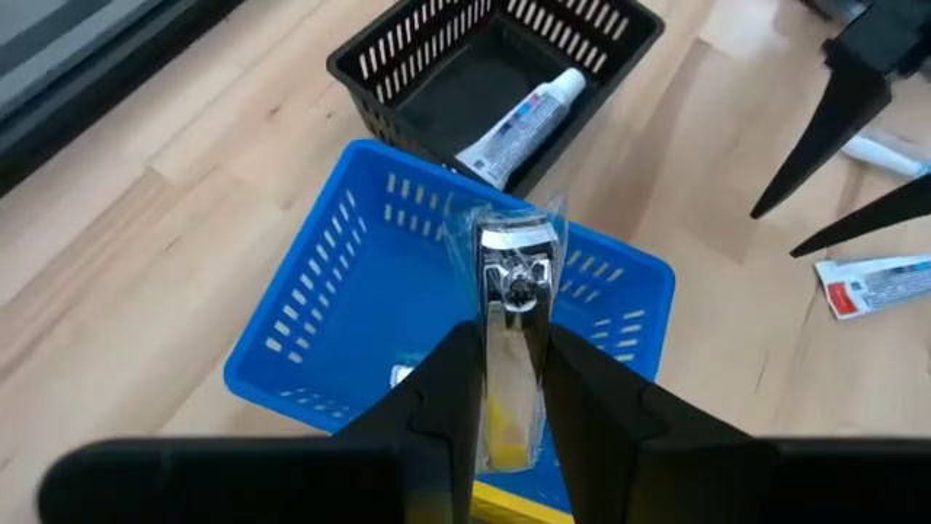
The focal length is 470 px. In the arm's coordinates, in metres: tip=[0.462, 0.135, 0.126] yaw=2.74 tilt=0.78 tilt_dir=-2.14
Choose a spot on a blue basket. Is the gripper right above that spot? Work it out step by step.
Blue basket: at (364, 315)
Where the gripper would land: (513, 348)
Error right in the picture ≈ -0.042 m
Error up in the picture ≈ 0.045 m
Picture right, in the arm's axes = (cos(yaw), sin(yaw)) = (cos(2.74), sin(2.74)) = (-0.920, 0.391)
Picture up, in the arm's axes = (-sin(yaw), cos(yaw)) = (-0.391, -0.920)
Move = error right × picture right + error up × picture up = -0.042 × (-0.920, 0.391) + 0.045 × (-0.391, -0.920) = (0.021, -0.058) m
New position = tip + move = (0.462, 0.135) + (0.021, -0.058) = (0.483, 0.077) m
Length of the move = √(0.021² + (-0.058)²) = 0.062 m
Lined up (within 0.02 m)? 0.062 ≥ 0.02, so no
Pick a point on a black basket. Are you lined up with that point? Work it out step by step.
Black basket: at (495, 66)
Where the gripper would land: (513, 348)
Error right in the picture ≈ 0.025 m (measured parallel to the ground, though from here the point appears left of the landing spot)
Error up in the picture ≈ 0.213 m
Picture right, in the arm's axes = (cos(yaw), sin(yaw)) = (cos(2.74), sin(2.74)) = (-0.920, 0.391)
Picture up, in the arm's axes = (-sin(yaw), cos(yaw)) = (-0.391, -0.920)
Move = error right × picture right + error up × picture up = 0.025 × (-0.920, 0.391) + 0.213 × (-0.391, -0.920) = (-0.106, -0.186) m
New position = tip + move = (0.462, 0.135) + (-0.106, -0.186) = (0.356, -0.051) m
Length of the move = √((-0.106)² + (-0.186)²) = 0.214 m
Lined up (within 0.02 m)? 0.214 ≥ 0.02, so no
